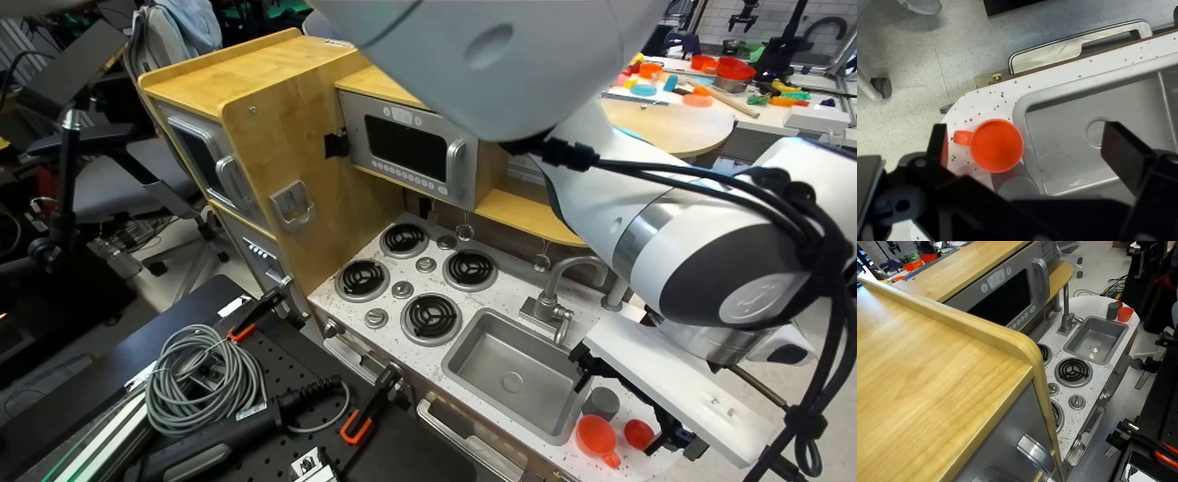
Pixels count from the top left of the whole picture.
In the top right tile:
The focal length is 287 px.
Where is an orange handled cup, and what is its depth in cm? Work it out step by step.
Location: (997, 145)
Edges: (970, 154), (1022, 136)
Apparent size = √((1022 − 970)² + (154 − 136)²) = 55 px
Actual size ≈ 5.8 cm
Depth = focal length × actual size / apparent size = 287 × 5.8 / 55 = 30.3 cm
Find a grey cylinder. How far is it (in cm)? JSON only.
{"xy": [1018, 186], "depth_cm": 27.6}
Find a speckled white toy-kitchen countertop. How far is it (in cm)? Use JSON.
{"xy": [983, 105], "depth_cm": 34.1}
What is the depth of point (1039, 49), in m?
0.468
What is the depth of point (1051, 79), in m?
0.341
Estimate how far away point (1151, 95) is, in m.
0.413
